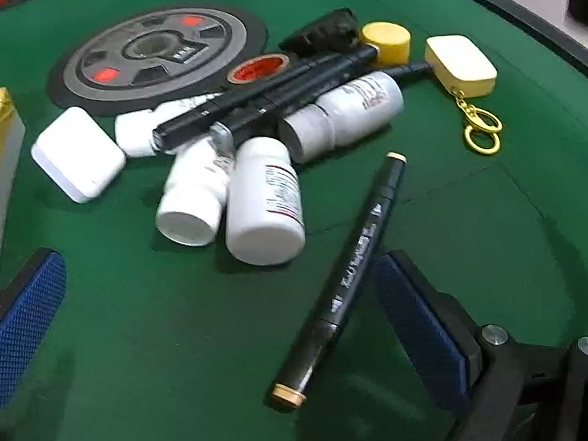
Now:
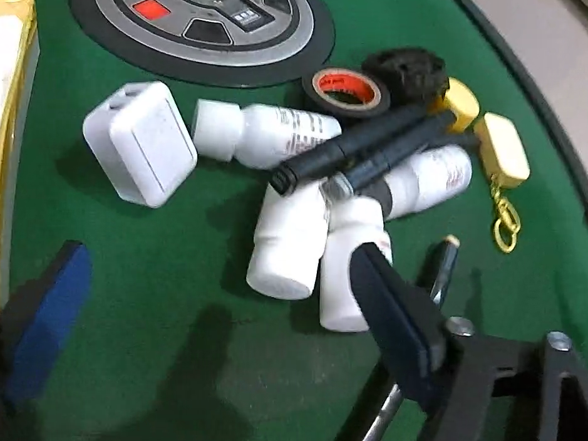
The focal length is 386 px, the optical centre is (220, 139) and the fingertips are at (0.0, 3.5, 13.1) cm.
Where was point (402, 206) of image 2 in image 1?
[315, 140]
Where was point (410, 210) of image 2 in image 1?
[330, 142]
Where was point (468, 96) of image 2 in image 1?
[395, 29]
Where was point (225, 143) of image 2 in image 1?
[146, 140]
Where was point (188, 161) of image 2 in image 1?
[118, 161]
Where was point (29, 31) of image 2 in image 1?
[3, 110]
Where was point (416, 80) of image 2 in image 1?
[319, 33]
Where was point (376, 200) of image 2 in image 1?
[274, 138]
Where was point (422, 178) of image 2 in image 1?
[331, 109]
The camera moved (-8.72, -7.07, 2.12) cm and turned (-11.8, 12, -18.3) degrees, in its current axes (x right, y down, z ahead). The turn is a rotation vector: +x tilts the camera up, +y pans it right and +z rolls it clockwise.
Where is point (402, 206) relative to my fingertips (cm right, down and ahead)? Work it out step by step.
Same point in image 1: (315, 140)
Lens distortion: too large to triangulate
Estimated depth ≈ 19.1 cm
Right of the camera ≈ 9.9 cm
Down from the camera ≈ 3.6 cm
From the fingertips = (right, down, depth) - fingertips = (9.9, 3.6, 19.1) - (0.0, 3.5, 13.1) = (9.9, 0.1, 6.0) cm
Would closing now pinch that exact spot? no
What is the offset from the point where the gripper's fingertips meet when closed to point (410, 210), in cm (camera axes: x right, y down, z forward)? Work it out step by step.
Same point in image 1: (330, 142)
Lens distortion: too large to triangulate
Estimated depth ≈ 19.6 cm
Right of the camera ≈ 10.7 cm
Down from the camera ≈ 4.0 cm
From the fingertips = (right, down, depth) - fingertips = (10.7, 4.0, 19.6) - (0.0, 3.5, 13.1) = (10.7, 0.5, 6.5) cm
Would closing now pinch that exact spot? no
